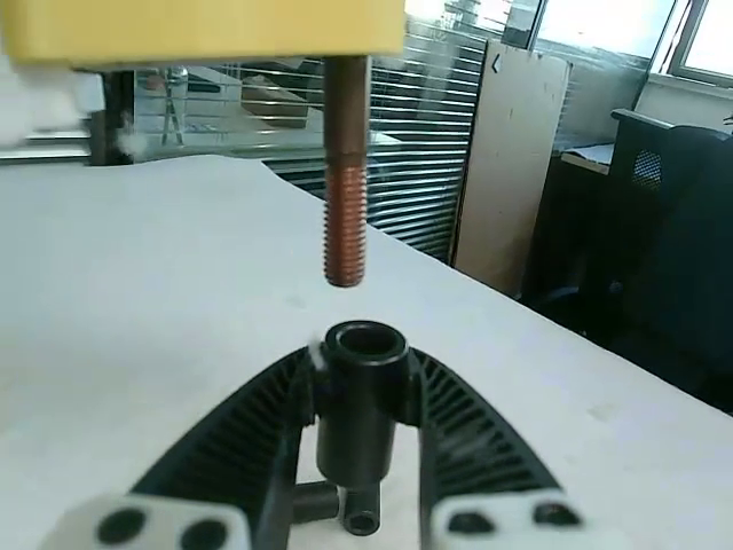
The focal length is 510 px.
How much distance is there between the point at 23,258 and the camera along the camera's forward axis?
41.5cm

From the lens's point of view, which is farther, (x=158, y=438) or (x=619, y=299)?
(x=619, y=299)

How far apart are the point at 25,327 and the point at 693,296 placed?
1.679 ft

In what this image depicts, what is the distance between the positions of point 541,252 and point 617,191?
3.265 ft

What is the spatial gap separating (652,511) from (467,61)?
92.4cm

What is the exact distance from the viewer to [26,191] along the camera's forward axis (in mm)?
530

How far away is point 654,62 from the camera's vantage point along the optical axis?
66.43 inches

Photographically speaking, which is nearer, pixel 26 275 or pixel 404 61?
pixel 26 275

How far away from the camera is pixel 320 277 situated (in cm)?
48.2

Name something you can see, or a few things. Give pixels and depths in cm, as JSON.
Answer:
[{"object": "black sleeve", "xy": [363, 394], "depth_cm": 11.8}]

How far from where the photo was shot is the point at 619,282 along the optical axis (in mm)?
572

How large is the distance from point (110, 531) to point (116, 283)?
38.0 centimetres

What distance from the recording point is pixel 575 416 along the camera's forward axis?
1.199 feet

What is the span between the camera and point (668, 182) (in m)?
0.49

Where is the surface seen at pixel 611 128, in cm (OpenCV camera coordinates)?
(74.3, -46.7, 165.3)

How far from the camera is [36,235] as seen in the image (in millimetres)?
452

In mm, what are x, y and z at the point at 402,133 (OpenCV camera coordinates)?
(47, -271, 985)

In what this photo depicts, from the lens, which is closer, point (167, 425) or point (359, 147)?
point (359, 147)
